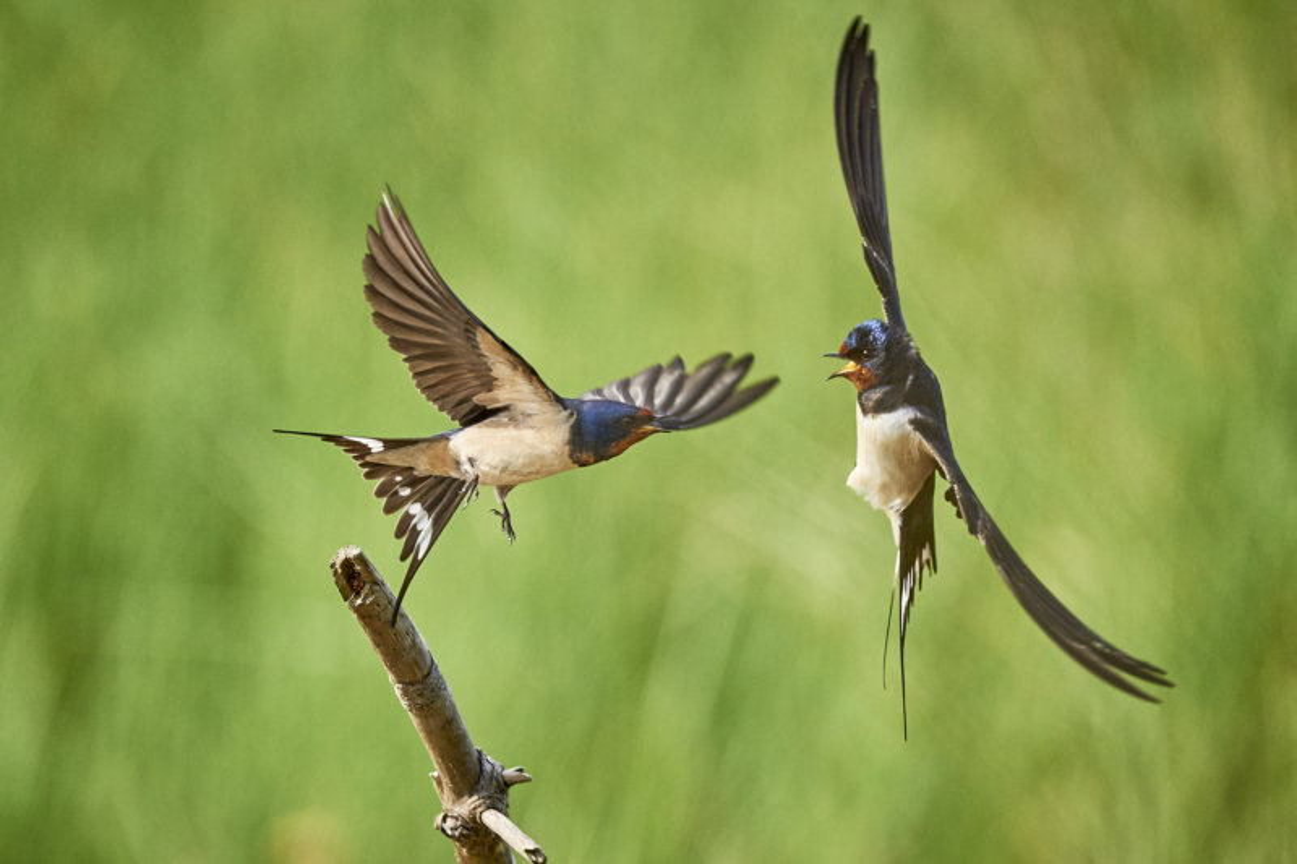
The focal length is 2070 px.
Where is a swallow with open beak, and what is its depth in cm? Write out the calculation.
Pixel: (918, 412)
Opposite edges: (850, 28), (1132, 694)
Span in the image = √((1132 − 850)² + (694 − 28)²) = 723 px
Actual span ≈ 26.4 cm
Distance = focal length × actual span ÷ span in the image = 2070 × 26.4 ÷ 723 = 75.6 cm
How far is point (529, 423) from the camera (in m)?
0.787
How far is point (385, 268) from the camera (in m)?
0.742
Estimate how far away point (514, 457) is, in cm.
77.9
